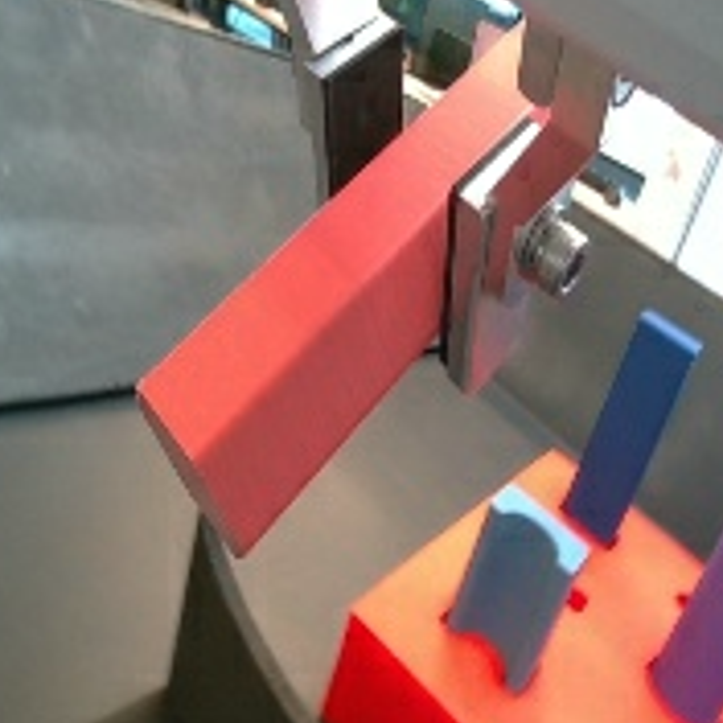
> Straight-line distance, the spot at pixel (211, 133) to the spot at pixel (75, 92)? Give it in millimetres. Tell me briefly.
About 98 mm.
> The spot at pixel (248, 688) and the spot at pixel (343, 651): which is further from the camera? Answer in a sentence.
The farther one is the spot at pixel (343, 651).
> Where along the depth axis is the spot at pixel (71, 597), counting from the camera? Give it in millimetres. Tell me briefly.
Close to 281 mm.
> Camera-to-spot at pixel (211, 133) range? Give it in millimetres. Tell me briefly.
488 mm.
> Please identify which of the spot at pixel (219, 556) and the spot at pixel (363, 478) is nearest the camera. Answer in a sentence.
The spot at pixel (219, 556) is closer to the camera.
> Judging from the image, how far is the spot at pixel (343, 651) from the spot at pixel (248, 688)? Give it in millimetres. Tell me briefly.
Looks like 57 mm.
